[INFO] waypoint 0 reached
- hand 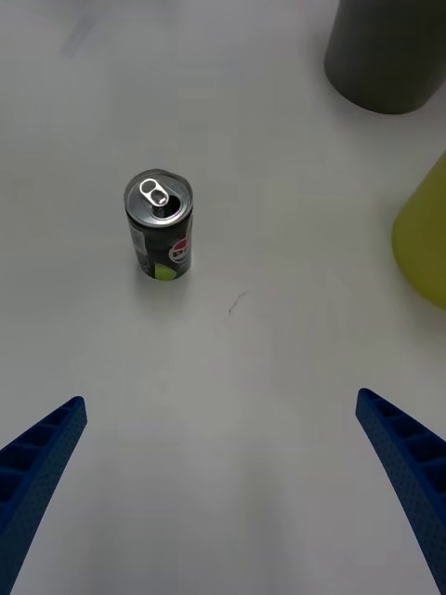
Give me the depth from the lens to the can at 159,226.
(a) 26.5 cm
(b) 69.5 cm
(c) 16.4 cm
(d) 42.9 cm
a
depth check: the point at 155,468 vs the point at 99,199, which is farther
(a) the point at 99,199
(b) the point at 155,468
a
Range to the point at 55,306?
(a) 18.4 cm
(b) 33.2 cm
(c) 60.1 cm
b
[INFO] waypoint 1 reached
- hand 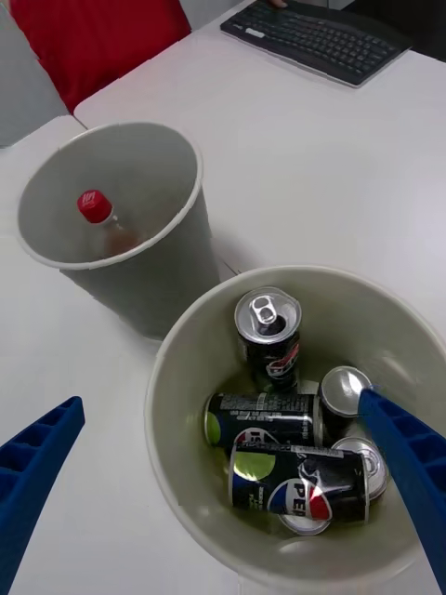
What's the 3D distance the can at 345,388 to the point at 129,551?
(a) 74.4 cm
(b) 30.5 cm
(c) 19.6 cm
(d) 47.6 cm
b
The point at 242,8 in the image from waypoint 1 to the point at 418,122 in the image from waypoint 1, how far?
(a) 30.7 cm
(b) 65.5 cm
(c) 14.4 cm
b
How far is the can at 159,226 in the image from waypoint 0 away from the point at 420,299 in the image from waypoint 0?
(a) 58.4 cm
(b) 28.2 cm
b
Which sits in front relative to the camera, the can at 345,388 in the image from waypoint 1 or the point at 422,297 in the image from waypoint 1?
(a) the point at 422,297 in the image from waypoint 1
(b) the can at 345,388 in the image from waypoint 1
b
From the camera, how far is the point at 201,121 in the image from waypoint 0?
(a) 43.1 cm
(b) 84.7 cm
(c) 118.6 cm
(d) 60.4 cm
a
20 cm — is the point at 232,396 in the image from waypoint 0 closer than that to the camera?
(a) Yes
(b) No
b
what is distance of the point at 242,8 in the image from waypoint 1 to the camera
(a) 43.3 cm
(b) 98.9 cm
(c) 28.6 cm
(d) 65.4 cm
b
